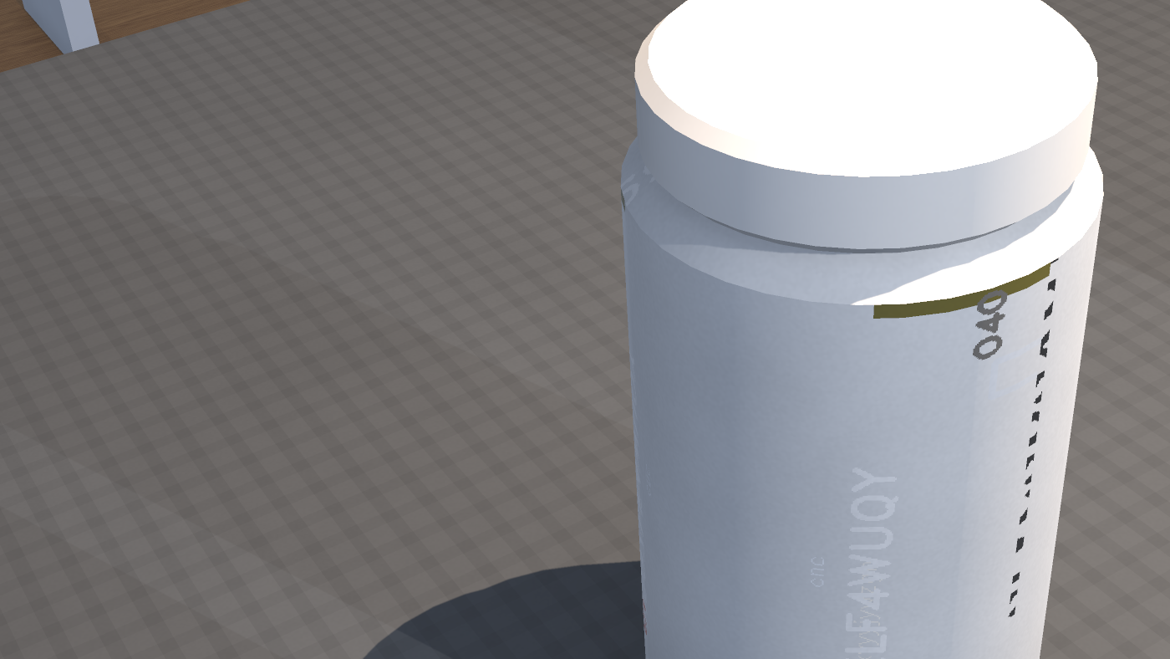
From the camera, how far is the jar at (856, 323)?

22.8 cm or so.

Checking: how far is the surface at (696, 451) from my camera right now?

Somewhere near 25.5 cm.

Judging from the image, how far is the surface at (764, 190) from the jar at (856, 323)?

Looks like 2.2 cm.

